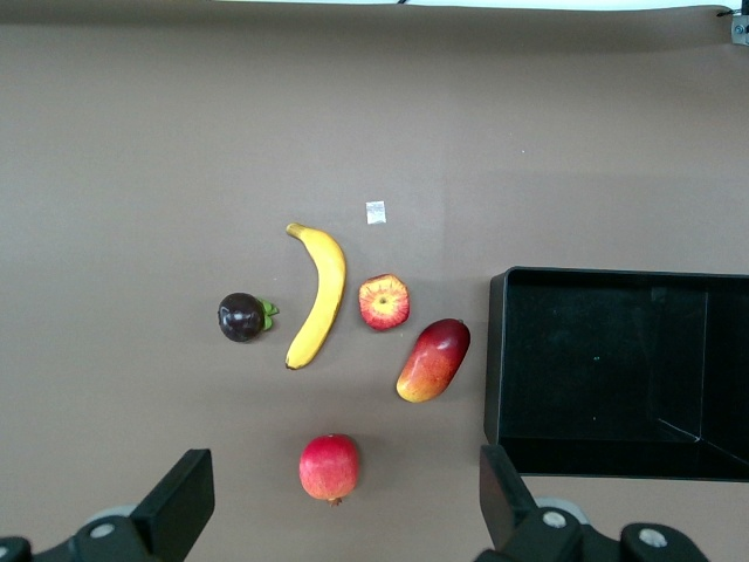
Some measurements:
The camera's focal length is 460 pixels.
### How far does the hand need to go straight ahead to be even with the apple seen at (383, 293)?
[A] 18 cm
[B] 39 cm
[C] 85 cm
[D] 184 cm
B

### to reach the banana seen at (323, 248) do the jaws go right?
[A] No
[B] Yes
A

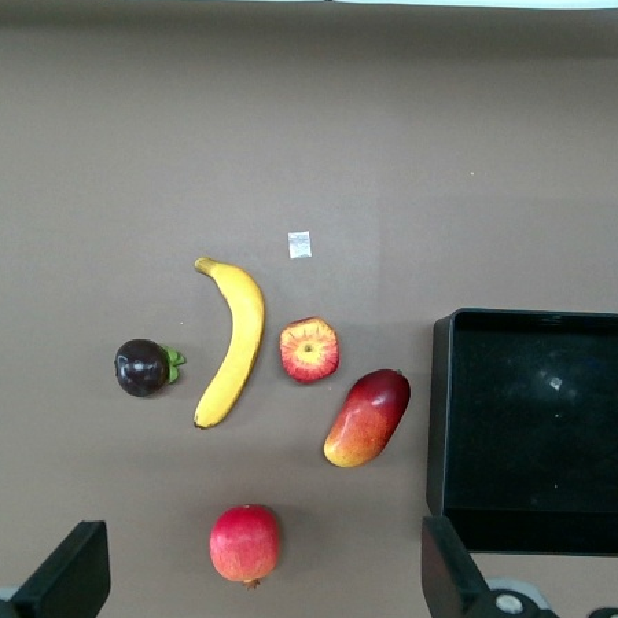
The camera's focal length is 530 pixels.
### How far does the hand need to go straight ahead to be even with the apple seen at (308, 341)?
[A] 22 cm
[B] 12 cm
[C] 39 cm
C

### to reach the banana seen at (238, 289) do the jaws go right?
[A] No
[B] Yes
A

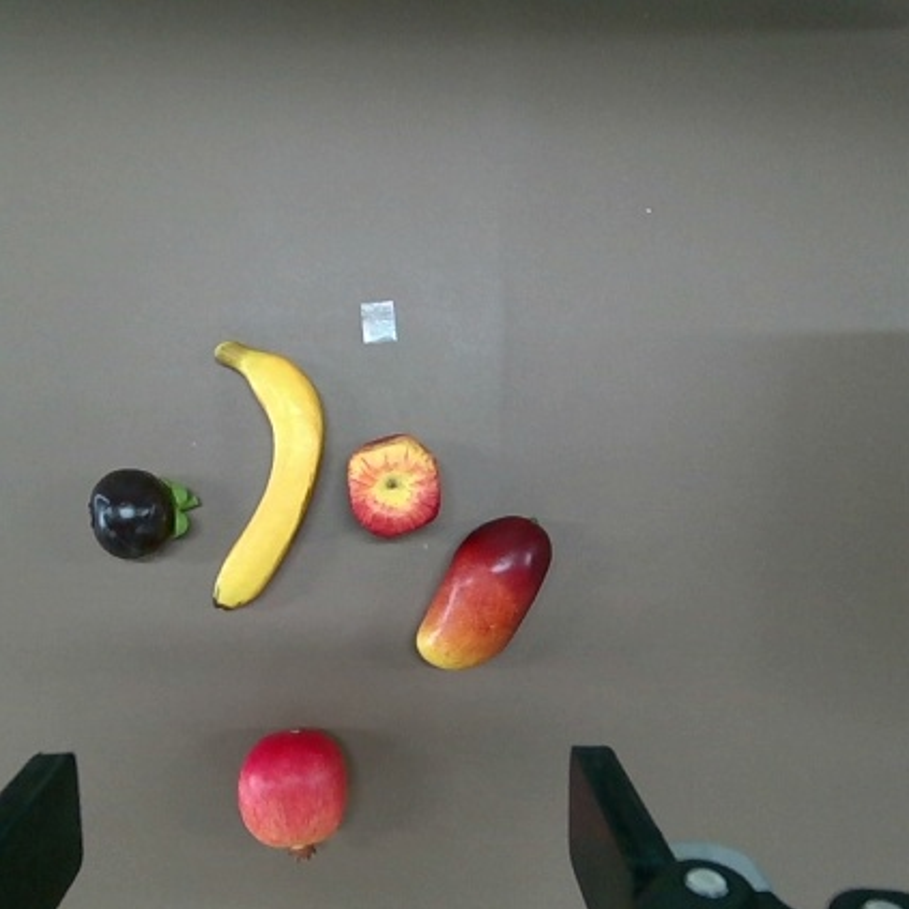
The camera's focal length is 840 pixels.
### How far does the hand need to go straight ahead to be even with the apple seen at (392, 471)?
[A] 8 cm
[B] 86 cm
[C] 39 cm
[D] 18 cm
C

### to reach the apple seen at (392, 471) do the jaws go right?
[A] No
[B] Yes
B

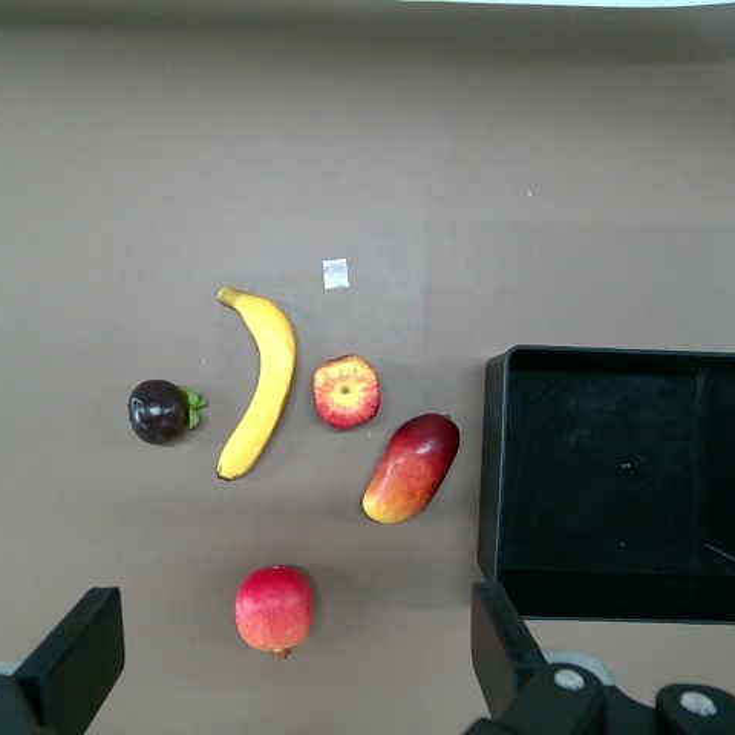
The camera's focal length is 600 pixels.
### How far does the hand need to go straight ahead to be even with the banana seen at (264, 317)?
[A] 25 cm
[B] 72 cm
[C] 42 cm
[D] 15 cm
C

### to reach the apple seen at (345, 382) do the jaws go right?
[A] No
[B] Yes
B

